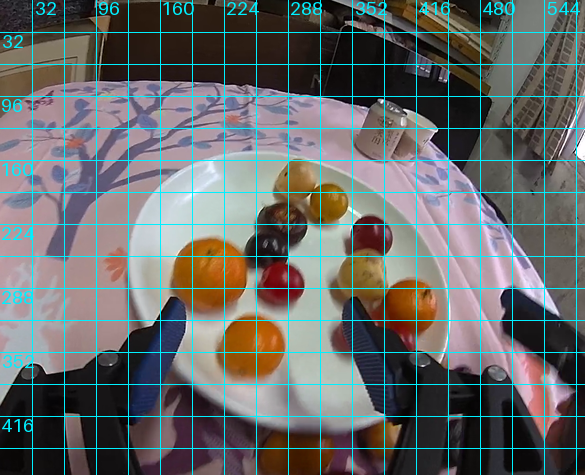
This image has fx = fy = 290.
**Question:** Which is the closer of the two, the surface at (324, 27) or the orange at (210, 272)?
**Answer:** The orange at (210, 272)

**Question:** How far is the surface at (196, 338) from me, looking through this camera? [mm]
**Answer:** ~164 millimeters

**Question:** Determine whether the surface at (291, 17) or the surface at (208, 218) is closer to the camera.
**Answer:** The surface at (208, 218)

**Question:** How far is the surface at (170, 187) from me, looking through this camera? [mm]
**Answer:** ~214 millimeters

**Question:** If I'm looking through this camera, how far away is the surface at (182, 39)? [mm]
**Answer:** ~796 millimeters

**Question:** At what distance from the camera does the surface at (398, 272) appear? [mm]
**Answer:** ~262 millimeters

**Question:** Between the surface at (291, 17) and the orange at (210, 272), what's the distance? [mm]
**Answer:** ~1114 millimeters

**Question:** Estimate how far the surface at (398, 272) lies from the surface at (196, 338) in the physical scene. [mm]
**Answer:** ~191 millimeters

